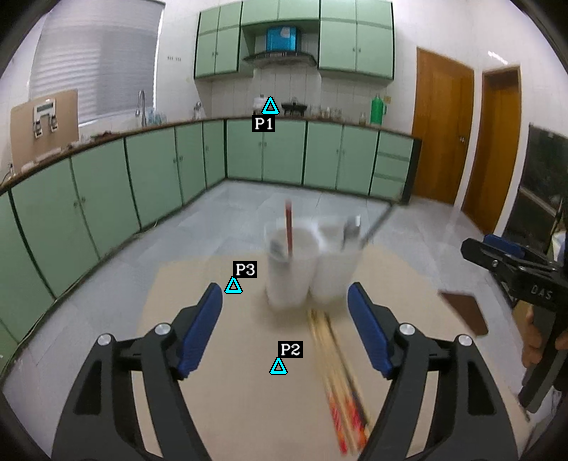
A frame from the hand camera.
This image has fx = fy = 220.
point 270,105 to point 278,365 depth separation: 2.00 m
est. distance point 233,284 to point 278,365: 0.17 m
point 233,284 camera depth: 0.38 m
